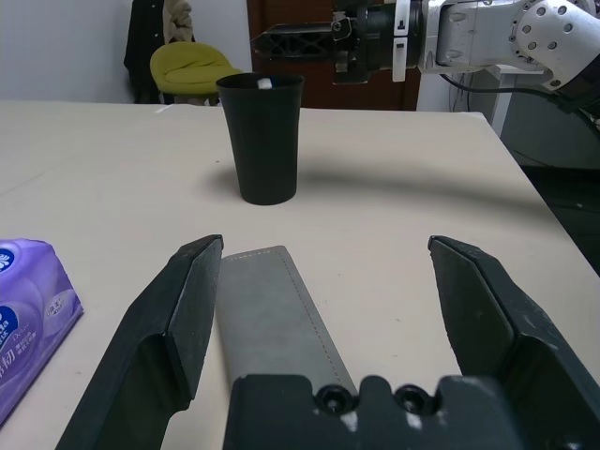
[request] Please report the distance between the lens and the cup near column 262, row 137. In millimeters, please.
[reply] About 333 millimeters.
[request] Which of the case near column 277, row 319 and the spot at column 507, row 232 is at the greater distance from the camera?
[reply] Looks like the spot at column 507, row 232.
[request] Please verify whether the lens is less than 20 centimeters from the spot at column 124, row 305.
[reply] no
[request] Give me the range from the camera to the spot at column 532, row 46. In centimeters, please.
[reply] 26.5 centimeters.
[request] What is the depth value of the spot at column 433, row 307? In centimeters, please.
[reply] Approximately 24.8 centimeters.
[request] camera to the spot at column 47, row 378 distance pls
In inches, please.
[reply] 8.3 inches or so.
